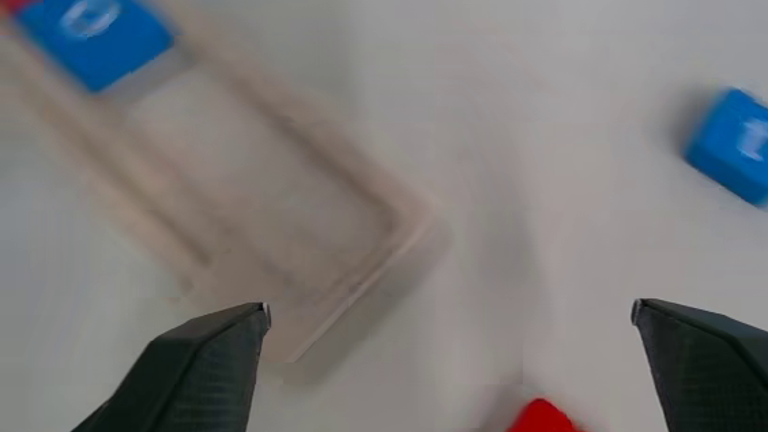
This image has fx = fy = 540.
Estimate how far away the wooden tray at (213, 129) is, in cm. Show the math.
Physical size ≈ 6.7 cm
Edges: (127, 228), (262, 73)
Size in the image = √((262 - 127)² + (228 - 73)²) = 206 px
Distance from the camera = focal length × physical size / size in the image = 540 × 6.7 / 206 = 17.6 cm
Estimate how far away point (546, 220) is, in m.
0.168
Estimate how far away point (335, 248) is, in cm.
16.1
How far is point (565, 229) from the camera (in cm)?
16.7
